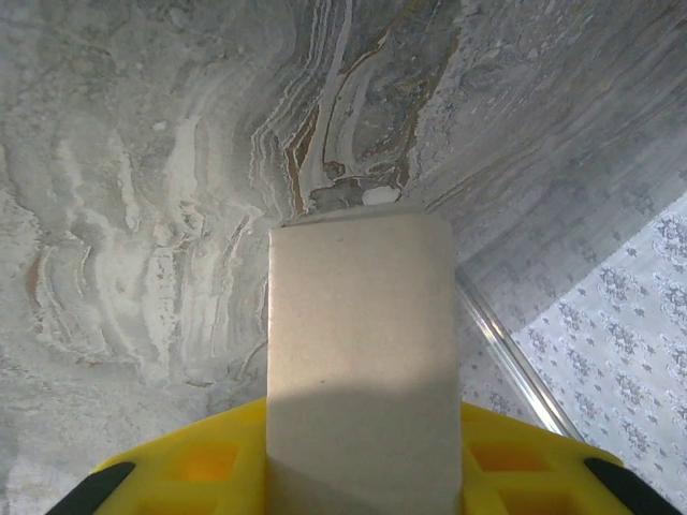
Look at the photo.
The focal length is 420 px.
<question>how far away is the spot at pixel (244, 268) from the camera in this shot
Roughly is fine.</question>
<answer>0.16 metres</answer>
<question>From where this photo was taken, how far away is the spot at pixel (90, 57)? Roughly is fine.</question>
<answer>0.08 metres</answer>
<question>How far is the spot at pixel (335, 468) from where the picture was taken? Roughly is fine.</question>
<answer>0.06 metres</answer>
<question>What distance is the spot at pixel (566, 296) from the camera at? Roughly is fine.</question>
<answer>0.67 metres</answer>
